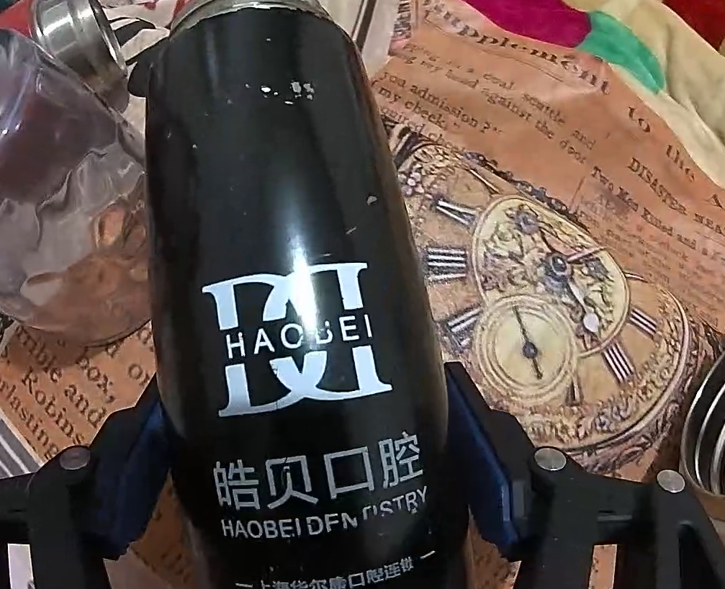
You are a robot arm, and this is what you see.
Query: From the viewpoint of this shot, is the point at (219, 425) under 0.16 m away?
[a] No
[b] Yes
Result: [b]
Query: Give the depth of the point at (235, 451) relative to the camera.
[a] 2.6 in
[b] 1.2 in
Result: [a]
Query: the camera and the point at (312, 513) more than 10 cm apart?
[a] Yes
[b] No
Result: [b]
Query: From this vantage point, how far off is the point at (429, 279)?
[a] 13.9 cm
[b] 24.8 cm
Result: [a]
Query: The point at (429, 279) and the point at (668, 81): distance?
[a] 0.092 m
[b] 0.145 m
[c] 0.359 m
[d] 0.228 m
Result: [c]
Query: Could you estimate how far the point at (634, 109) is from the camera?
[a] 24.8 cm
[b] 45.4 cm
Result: [a]
